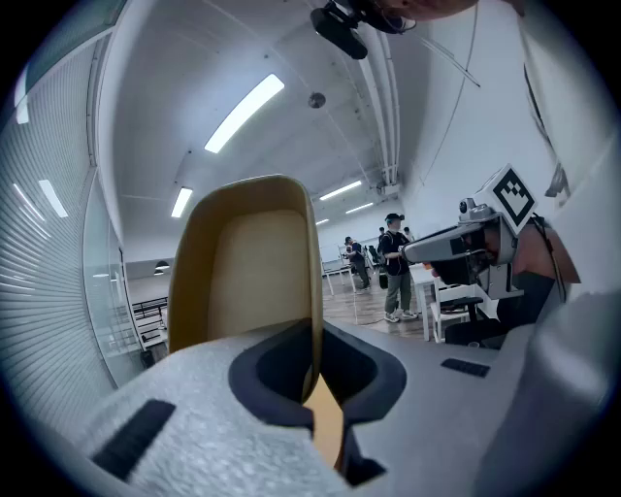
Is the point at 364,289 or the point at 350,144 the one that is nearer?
the point at 350,144

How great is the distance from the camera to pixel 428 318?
1702mm

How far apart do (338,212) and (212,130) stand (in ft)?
16.016

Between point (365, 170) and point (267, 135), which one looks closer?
point (267, 135)

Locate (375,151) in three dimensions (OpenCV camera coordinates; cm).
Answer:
(188.6, -280.2, 360.5)

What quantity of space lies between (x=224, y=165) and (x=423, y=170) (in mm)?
4241

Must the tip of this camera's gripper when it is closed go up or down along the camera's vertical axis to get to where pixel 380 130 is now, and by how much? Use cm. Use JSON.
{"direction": "up", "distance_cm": 181.6}

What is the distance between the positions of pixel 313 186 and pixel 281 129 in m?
2.681

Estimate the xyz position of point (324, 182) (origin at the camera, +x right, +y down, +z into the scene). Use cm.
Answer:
(50.6, -229.3, 487.9)

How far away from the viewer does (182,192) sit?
1.975m

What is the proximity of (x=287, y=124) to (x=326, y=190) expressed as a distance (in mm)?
3332

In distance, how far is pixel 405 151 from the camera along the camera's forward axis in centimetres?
288.9

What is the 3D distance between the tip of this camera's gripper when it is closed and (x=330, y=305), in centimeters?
388.7

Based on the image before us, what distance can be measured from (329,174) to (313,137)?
169.9 cm

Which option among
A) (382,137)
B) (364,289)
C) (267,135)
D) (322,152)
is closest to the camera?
(382,137)

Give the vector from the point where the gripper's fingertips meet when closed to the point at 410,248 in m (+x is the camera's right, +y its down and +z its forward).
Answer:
(0.135, -0.052, 0.074)

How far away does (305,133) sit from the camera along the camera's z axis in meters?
2.628

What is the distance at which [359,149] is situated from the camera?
3.402 m

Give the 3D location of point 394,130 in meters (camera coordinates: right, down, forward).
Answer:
(1.316, -1.839, 1.730)

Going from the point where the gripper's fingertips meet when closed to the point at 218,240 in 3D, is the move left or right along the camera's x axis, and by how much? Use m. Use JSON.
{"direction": "left", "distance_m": 0.128}

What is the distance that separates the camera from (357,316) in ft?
8.581

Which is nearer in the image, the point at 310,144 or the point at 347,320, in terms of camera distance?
the point at 347,320

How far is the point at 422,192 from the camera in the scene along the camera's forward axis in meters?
2.774

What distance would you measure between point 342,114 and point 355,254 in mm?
3543

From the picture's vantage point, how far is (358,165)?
419.3cm

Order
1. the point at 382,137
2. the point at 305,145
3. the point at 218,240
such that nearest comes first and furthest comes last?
the point at 218,240
the point at 382,137
the point at 305,145

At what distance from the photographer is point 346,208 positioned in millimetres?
5722
